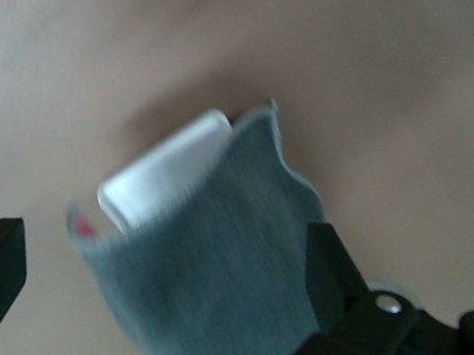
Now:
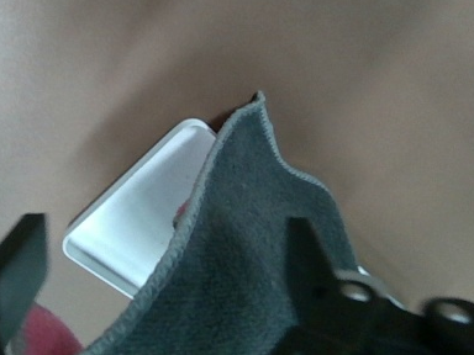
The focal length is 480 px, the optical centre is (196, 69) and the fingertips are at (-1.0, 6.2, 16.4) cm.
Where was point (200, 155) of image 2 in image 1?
[217, 141]
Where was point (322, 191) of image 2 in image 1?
[312, 193]
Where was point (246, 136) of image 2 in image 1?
[257, 132]
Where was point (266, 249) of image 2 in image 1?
[260, 211]
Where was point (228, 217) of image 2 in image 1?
[234, 182]
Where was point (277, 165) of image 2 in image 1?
[277, 163]
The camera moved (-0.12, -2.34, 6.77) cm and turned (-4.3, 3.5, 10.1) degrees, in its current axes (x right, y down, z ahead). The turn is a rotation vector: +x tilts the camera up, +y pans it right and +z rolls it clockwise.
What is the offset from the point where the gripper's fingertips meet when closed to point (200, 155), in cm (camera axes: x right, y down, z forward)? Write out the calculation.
Same point in image 1: (217, 141)
Lens distortion: small
Corrected for the turn = (217, 141) rotated by (4.3, -3.5, -10.1) degrees = (197, 102)
Parallax in y = 102 − 155 = -53 px
Pixels from centre = 102 − 69 = 33 px
Depth = (focal length × move down − pixels from centre × move ahead) ÷ parallax = (480 × (-2.34) − 33 × 6.77) ÷ (-53) = (-1123.2 − 223.41) ÷ (-53) = -1346.61 ÷ (-53) = 25.4 cm
Right of the camera = (x − centre x) × depth ÷ focal length = (200 − 196) × 25.4 ÷ 480 = 0.2 cm
Down from the camera = (y − centre y) × depth ÷ focal length = (155 − 69) × 25.4 ÷ 480 = 4.6 cm
From the fingertips = (right, down, depth) − fingertips = (0.2, 4.6, 25.4) − (-1.0, 6.2, 16.4) = (1.2, -1.6, 9.0) cm
Between the fingers? no
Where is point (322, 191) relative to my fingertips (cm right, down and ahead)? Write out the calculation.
Same point in image 1: (312, 193)
Lens distortion: small
Corrected for the turn = (312, 193) rotated by (4.3, -3.5, -10.1) degrees = (296, 135)
Parallax in y = 135 − 191 = -56 px
Pixels from centre = 135 − 69 = 66 px
Depth = (focal length × move down − pixels from centre × move ahead) ÷ parallax = (480 × (-2.34) − 66 × 6.77) ÷ (-56) = (-1123.2 − 446.82) ÷ (-56) = -1570.02 ÷ (-56) = 28.0 cm
Right of the camera = (x − centre x) × depth ÷ focal length = (322 − 196) × 28.0 ÷ 480 = 7.3 cm
Down from the camera = (y − centre y) × depth ÷ focal length = (191 − 69) × 28.0 ÷ 480 = 7.1 cm
From the fingertips = (right, down, depth) − fingertips = (7.3, 7.1, 28.0) − (-1.0, 6.2, 16.4) = (8.3, 0.9, 11.6) cm
Between the fingers? no
